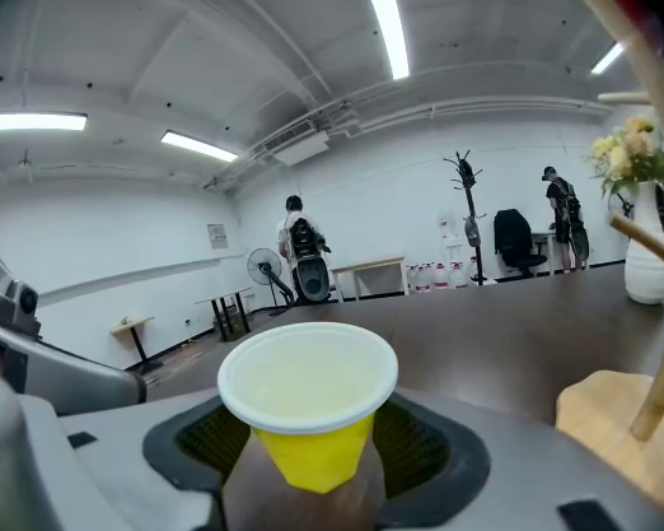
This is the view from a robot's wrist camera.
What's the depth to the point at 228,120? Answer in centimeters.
235.1 cm
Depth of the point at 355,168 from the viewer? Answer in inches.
125.5 in
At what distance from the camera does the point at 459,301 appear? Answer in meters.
0.399 m
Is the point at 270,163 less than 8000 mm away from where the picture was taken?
yep
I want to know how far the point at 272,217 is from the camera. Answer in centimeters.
382.5 cm
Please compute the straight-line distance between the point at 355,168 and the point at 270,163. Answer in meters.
1.708 m
